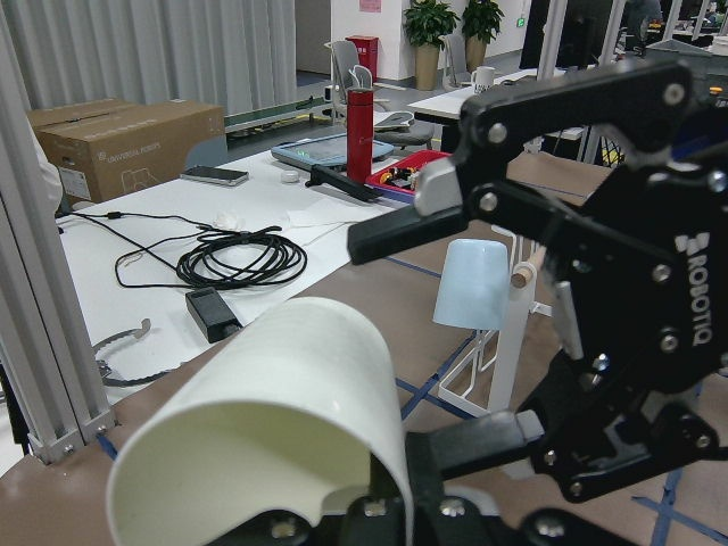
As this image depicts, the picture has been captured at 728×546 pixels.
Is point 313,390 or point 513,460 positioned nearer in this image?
point 313,390

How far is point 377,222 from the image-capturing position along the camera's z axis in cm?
17.1

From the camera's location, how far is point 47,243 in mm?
399

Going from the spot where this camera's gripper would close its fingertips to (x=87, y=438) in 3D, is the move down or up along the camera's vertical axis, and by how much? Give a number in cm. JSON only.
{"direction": "down", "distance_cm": 9.1}

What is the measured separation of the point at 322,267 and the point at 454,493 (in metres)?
0.589

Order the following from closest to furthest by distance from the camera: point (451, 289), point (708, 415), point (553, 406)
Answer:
point (553, 406), point (451, 289), point (708, 415)

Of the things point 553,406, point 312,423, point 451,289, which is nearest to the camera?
point 312,423

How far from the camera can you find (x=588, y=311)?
17.2 centimetres

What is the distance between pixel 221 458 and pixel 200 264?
823 mm

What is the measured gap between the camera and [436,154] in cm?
144.5

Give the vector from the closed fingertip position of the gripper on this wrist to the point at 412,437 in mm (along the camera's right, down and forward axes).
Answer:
(1, -11, -8)

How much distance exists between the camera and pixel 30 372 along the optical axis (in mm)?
418

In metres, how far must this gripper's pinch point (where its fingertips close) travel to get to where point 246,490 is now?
0.051

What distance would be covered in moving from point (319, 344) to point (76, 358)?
384 millimetres

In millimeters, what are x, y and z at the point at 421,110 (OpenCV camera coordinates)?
(225, -679, 2178)

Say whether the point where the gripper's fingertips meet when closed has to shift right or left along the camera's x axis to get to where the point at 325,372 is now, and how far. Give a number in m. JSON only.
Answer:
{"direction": "left", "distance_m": 0.023}

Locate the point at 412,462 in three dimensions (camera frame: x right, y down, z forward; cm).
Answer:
(1.2, 4.9, 13.9)

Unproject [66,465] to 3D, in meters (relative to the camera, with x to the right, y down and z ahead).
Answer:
(-0.264, 0.168, 0.463)

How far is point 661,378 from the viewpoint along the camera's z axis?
7.18 inches

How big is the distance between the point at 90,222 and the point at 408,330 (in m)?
0.783

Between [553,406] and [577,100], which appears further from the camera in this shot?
[553,406]

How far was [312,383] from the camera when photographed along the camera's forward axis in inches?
4.93

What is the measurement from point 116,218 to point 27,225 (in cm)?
78.7

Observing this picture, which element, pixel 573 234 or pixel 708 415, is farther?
pixel 708 415

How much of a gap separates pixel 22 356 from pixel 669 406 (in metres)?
0.436

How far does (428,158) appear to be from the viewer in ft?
4.695

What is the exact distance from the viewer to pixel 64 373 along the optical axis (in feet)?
1.454
